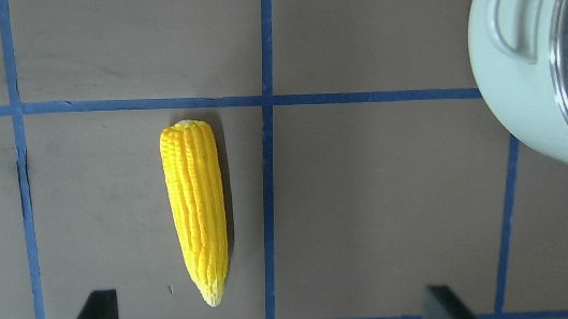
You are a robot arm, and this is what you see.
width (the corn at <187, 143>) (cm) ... 4.7
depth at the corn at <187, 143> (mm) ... 434
